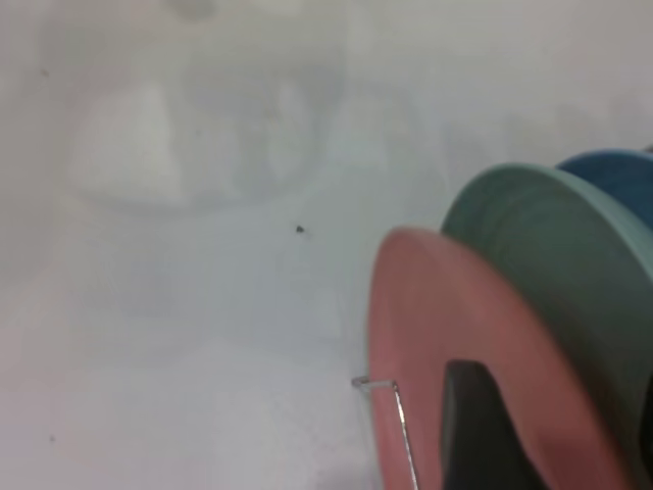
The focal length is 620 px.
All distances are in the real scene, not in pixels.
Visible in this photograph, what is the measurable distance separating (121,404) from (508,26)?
35.8 cm

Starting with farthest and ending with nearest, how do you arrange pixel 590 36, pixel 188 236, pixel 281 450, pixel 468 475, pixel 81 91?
pixel 590 36
pixel 81 91
pixel 188 236
pixel 281 450
pixel 468 475

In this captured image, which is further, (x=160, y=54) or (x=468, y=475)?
(x=160, y=54)

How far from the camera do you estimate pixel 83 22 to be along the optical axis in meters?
0.43

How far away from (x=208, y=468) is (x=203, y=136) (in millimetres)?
202

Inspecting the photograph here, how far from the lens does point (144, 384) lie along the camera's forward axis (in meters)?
0.34

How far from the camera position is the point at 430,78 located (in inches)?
16.74

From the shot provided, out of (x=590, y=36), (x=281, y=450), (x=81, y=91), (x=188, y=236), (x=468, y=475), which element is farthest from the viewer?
(x=590, y=36)

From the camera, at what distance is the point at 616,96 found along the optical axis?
426mm

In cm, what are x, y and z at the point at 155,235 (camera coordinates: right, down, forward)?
(-10.0, -0.9, 37.5)

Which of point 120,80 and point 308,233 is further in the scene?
point 120,80

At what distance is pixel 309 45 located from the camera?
0.43 metres

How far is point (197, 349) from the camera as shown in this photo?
352 millimetres

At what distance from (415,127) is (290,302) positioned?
146 mm

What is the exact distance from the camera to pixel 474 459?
0.294 ft

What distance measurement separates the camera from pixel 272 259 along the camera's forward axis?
14.68 inches

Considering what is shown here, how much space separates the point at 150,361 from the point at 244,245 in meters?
0.09

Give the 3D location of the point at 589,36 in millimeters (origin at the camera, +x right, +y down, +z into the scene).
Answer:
(190, -152, 444)

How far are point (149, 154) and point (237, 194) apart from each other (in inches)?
2.45

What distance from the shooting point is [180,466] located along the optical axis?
1.081ft

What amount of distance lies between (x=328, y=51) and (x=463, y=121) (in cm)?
10.5

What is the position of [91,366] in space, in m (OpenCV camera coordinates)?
(-0.127, 0.065, 0.346)

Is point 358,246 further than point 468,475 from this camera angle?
Yes
